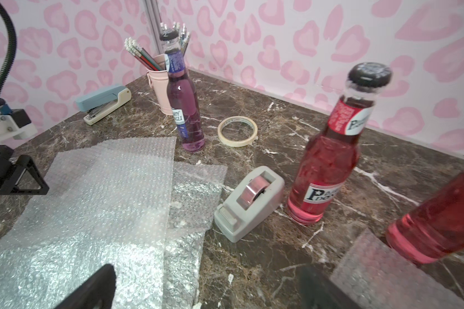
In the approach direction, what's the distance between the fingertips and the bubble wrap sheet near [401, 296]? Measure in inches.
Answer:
2.9 in along the approach axis.
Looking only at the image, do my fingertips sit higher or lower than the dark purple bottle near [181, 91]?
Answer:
In the image, the fingertips appear lower than the dark purple bottle near [181, 91].
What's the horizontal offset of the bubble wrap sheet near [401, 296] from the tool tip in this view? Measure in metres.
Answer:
0.234 m to the right, roughly.
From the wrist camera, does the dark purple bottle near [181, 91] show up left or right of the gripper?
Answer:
That's left.
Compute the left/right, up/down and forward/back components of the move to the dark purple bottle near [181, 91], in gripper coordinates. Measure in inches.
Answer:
Go 1.8 in to the left, 2.1 in up and 10.9 in forward.
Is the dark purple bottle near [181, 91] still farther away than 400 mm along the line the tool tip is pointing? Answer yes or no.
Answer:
No.
